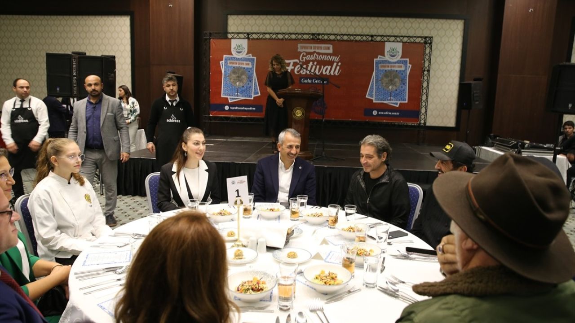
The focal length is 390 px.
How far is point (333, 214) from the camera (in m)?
2.466
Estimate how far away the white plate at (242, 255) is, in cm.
189.0
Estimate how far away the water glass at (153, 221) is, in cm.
210.4
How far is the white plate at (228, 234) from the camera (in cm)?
221.1
